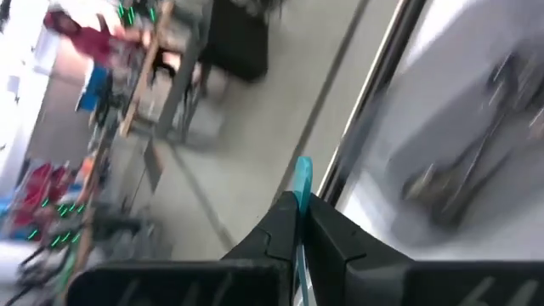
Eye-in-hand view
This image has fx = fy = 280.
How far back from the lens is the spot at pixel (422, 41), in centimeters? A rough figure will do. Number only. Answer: 34
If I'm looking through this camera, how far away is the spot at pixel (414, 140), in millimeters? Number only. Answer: 312
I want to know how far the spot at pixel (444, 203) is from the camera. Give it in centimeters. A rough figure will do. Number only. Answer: 27
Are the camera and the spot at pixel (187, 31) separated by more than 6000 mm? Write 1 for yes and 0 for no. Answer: 0
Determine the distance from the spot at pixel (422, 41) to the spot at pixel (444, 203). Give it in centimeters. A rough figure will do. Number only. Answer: 20
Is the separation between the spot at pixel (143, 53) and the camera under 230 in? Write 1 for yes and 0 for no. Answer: 1
